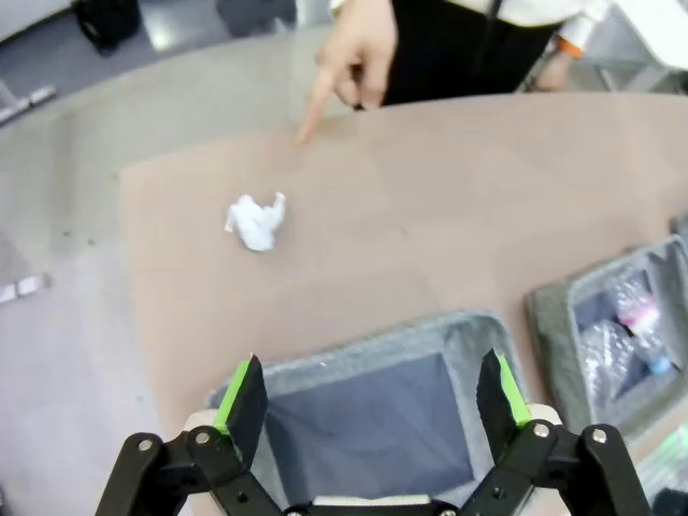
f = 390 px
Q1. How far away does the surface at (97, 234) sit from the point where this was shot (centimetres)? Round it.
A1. Estimated at 127 cm.

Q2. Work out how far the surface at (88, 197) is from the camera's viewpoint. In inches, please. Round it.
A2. It's 52 in away.

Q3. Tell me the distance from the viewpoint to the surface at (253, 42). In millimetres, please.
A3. About 1593 mm from the camera.

